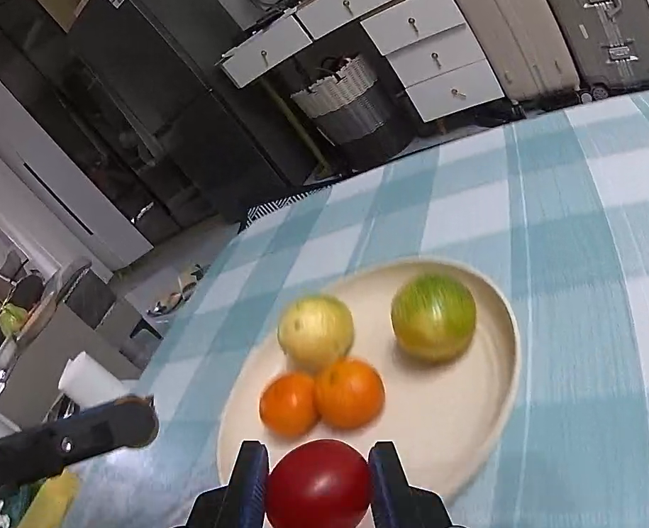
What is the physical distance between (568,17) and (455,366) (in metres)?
1.688

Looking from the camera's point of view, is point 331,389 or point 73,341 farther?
point 73,341

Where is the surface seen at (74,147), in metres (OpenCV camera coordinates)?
(-1.874, -0.983, 2.874)

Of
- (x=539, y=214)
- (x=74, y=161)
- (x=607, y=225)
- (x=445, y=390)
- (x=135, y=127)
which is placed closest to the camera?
(x=445, y=390)

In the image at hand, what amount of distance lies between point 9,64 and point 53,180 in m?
1.082

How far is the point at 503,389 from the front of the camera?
20.2 centimetres

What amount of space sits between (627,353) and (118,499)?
0.414m

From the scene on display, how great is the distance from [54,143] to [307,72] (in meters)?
2.098

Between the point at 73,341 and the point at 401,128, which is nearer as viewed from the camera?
the point at 73,341

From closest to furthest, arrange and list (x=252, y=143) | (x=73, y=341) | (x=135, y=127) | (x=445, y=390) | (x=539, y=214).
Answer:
(x=445, y=390) → (x=539, y=214) → (x=73, y=341) → (x=252, y=143) → (x=135, y=127)

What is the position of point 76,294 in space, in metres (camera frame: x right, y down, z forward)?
(-1.022, 0.088, 1.598)

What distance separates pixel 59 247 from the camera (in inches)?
126.69

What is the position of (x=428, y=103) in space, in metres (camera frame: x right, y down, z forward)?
(0.458, -0.730, 1.826)

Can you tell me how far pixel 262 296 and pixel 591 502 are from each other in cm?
36.8

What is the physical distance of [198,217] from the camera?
3102 millimetres

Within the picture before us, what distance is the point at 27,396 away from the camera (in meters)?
1.037

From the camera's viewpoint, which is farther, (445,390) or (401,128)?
(401,128)

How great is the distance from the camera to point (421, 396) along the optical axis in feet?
0.771

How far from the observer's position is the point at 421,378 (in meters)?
0.245

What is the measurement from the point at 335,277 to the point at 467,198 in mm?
140

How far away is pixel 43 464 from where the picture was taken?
0.128 metres

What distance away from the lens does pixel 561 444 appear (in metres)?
0.167

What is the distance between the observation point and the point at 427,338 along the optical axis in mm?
224
